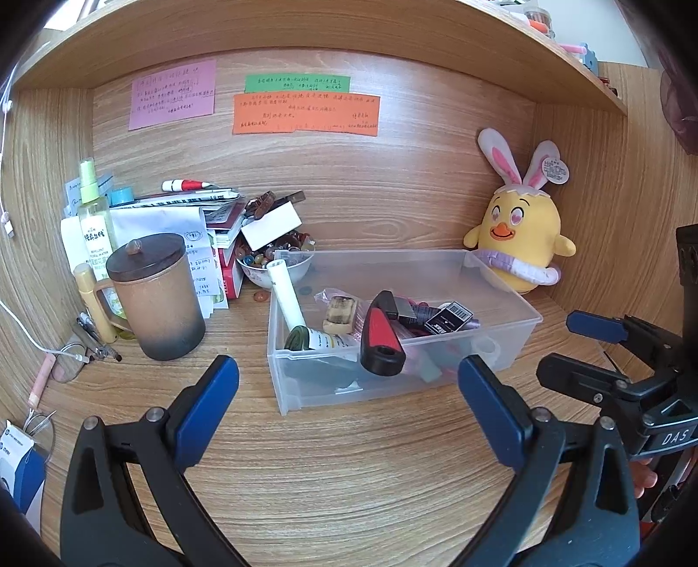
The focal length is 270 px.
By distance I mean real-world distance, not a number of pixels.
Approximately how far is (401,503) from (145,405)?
0.788 ft

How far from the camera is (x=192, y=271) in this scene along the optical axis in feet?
0.935

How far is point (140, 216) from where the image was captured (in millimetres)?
212

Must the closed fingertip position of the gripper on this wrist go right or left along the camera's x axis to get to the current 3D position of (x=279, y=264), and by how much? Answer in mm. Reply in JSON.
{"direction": "left", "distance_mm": 55}

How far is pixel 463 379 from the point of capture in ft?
0.309

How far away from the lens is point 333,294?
0.269m

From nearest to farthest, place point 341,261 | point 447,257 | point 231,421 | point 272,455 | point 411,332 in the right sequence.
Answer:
point 272,455 → point 231,421 → point 411,332 → point 341,261 → point 447,257

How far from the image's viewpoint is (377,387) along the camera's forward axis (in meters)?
0.215

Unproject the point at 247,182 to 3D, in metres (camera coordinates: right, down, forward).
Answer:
(-0.149, -0.146, 0.355)

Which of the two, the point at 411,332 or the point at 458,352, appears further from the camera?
the point at 411,332

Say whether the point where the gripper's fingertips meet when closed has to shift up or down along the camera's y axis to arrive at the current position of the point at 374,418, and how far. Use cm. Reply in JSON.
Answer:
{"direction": "down", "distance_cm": 8.3}

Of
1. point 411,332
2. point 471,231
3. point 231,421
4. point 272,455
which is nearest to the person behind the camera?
point 272,455

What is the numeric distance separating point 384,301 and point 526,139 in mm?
450

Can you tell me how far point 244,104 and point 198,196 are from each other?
0.514 ft

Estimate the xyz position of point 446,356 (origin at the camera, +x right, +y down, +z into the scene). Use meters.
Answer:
(0.083, 0.063, 0.211)

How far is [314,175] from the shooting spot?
37.2 centimetres

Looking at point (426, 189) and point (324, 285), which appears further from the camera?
point (426, 189)

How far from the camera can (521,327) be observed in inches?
8.62

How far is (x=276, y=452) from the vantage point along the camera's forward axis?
0.571 feet

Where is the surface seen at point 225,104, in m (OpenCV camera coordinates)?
(-0.173, -0.249, 0.286)

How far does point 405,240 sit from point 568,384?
384 millimetres

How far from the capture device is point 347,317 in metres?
0.213

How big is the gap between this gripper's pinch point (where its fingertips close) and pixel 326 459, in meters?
0.112

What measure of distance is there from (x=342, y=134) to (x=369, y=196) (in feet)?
0.351

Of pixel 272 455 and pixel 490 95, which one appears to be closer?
pixel 272 455

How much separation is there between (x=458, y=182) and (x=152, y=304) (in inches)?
18.67

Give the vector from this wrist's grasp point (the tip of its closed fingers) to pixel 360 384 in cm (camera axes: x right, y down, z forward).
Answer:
(1.0, 4.7, 7.5)
